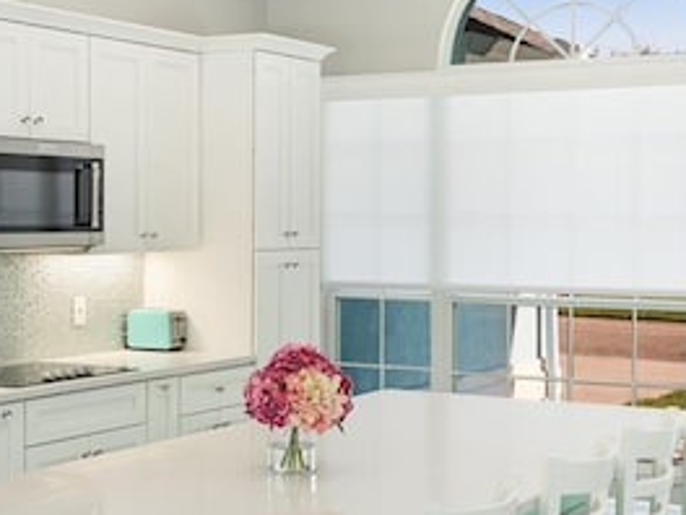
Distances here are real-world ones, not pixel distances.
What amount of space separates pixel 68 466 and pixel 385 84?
13.9ft

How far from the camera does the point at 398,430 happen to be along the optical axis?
14.8ft

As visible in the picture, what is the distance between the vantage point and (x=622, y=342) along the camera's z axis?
7.26 metres

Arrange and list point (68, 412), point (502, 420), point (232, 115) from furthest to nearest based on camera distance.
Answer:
point (232, 115), point (68, 412), point (502, 420)

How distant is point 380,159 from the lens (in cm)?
771

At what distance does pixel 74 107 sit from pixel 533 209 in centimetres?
251

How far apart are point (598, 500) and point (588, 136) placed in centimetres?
395

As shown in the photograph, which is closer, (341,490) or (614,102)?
(341,490)

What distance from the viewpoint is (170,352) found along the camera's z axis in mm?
6846

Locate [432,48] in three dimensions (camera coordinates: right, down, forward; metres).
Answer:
(0.47, -1.10, 7.60)

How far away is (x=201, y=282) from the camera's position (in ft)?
22.8

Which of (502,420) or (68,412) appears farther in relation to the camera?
(68,412)

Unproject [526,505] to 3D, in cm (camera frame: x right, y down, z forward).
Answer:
(42, 57, 333)

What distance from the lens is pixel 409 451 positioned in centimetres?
415

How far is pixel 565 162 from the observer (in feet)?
23.8

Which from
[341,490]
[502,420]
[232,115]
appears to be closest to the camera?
[341,490]

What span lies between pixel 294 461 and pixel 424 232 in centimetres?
396

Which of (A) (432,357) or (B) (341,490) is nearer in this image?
(B) (341,490)

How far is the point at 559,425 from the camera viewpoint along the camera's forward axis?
15.3 ft

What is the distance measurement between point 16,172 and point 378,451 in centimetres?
227

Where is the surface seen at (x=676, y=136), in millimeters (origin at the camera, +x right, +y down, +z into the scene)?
(1582, -577, 6990)

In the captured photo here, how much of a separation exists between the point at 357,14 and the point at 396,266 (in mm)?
1392

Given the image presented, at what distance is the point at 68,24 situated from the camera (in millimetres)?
5991
